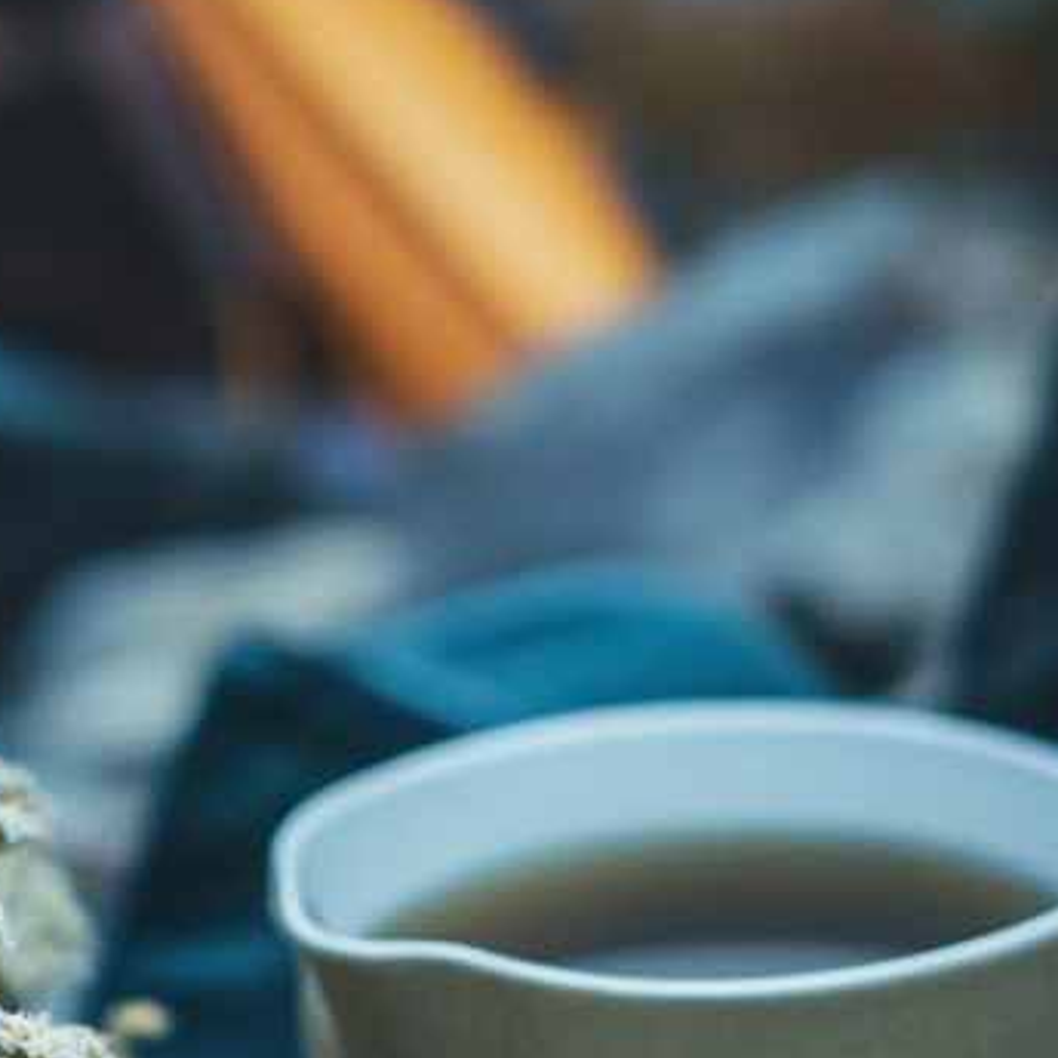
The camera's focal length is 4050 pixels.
Input: distance from camera to the mug rim? Tell me briefly.
Output: The mug rim sits 16.7 inches from the camera.
Input: What is the depth value of the dark tea liquid? Use a full sentence.
Output: From the lens, the dark tea liquid is about 16.6 inches away.
Input: Which is closest to the camera between the point at (610, 862) and the point at (1019, 662)? Use a full sentence.
Output: In the comparison between the point at (610, 862) and the point at (1019, 662), the closer to the camera is the point at (610, 862).
Input: camera to the point at (616, 773) distance pls
Use a full sentence.
Output: The point at (616, 773) has a depth from the camera of 16.7 inches.
